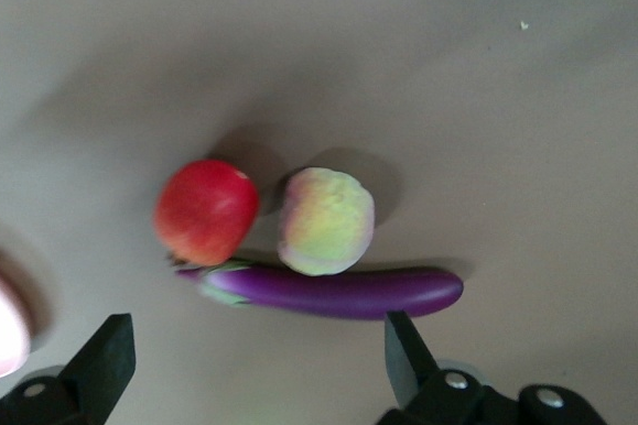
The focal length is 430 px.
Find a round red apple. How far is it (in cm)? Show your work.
Position in the image: (208, 202)
Edge pixels: (177, 257), (232, 166)
Size in the image = √((232 - 177)² + (257 - 166)²) = 106 px
Physical size ≈ 7.5 cm
Distance from the camera = focal length × physical size / size in the image = 430 × 7.5 / 106 = 30.4 cm
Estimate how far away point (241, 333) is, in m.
0.43
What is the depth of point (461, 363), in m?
0.41
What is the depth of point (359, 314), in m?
0.35
